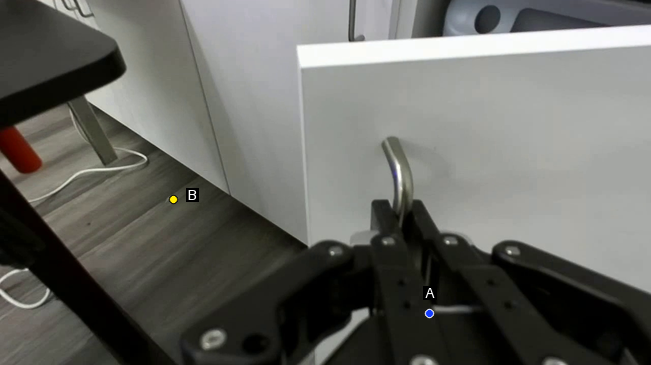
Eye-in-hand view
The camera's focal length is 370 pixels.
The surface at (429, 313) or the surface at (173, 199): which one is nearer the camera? The surface at (429, 313) is closer.
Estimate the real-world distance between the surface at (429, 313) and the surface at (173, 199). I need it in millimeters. The distance is about 1288mm.
